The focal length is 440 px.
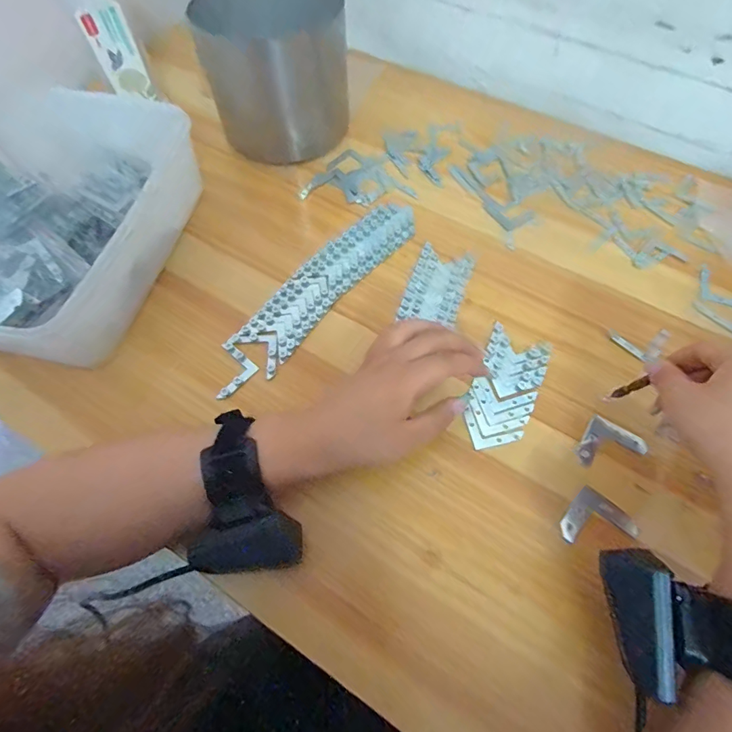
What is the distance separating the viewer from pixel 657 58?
444 mm

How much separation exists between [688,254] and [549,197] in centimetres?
14.3

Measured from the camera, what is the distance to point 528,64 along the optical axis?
0.516 meters

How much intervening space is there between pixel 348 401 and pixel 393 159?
33.2 centimetres

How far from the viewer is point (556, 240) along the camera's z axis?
433mm

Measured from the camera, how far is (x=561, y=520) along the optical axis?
1.053 ft

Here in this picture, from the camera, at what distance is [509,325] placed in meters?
0.405

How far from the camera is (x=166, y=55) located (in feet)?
1.793

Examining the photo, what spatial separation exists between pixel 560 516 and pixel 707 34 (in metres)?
0.457

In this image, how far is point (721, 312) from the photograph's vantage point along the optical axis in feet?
1.270

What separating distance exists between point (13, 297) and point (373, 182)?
0.352m

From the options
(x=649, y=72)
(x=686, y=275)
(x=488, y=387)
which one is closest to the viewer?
(x=488, y=387)

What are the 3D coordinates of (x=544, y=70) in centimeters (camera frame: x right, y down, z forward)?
(20.8, -34.5, 51.1)

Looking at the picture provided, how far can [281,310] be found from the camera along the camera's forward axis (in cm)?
40.9

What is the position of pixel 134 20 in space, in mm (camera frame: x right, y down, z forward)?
(-310, -462, 586)

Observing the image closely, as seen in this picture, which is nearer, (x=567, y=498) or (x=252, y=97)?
(x=567, y=498)

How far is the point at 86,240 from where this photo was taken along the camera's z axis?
40.3 cm

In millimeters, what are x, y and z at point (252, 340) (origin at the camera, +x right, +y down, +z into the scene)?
(-103, -23, 394)

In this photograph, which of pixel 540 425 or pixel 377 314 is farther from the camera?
pixel 377 314

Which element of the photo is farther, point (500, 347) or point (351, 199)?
point (351, 199)

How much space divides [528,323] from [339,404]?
21.2 cm

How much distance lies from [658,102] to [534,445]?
0.411 metres

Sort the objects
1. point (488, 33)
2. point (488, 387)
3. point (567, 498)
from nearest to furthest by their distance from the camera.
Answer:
point (567, 498)
point (488, 387)
point (488, 33)
